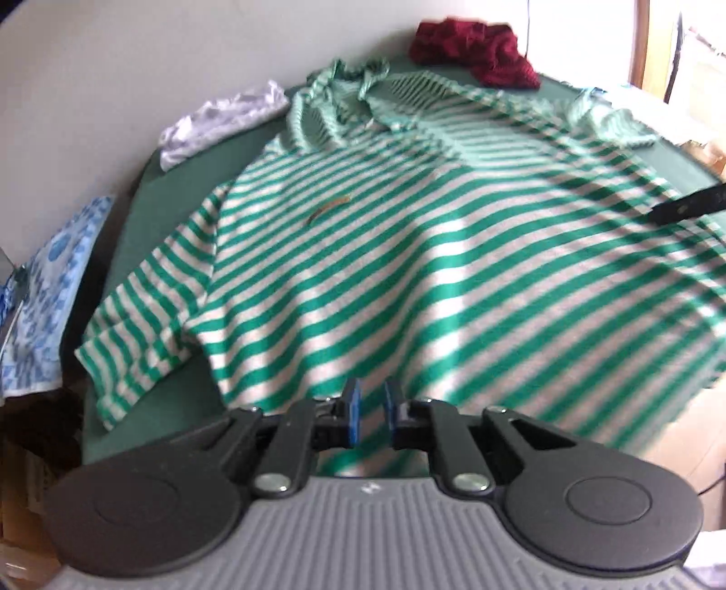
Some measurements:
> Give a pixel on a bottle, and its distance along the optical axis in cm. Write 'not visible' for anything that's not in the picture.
not visible
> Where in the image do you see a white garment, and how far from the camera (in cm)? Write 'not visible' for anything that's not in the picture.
(223,123), 48.8 cm
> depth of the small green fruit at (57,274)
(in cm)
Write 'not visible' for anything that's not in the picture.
not visible
